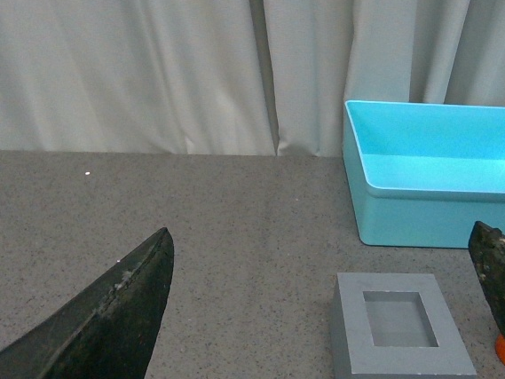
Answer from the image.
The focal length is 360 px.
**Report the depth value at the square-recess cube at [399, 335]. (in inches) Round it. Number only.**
11

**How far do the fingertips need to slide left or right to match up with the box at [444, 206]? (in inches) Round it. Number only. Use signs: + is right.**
7

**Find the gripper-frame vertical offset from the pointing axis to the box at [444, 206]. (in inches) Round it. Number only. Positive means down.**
7

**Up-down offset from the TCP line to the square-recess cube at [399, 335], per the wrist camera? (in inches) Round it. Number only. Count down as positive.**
8

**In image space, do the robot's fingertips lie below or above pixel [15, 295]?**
above

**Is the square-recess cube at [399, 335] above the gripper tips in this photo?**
no

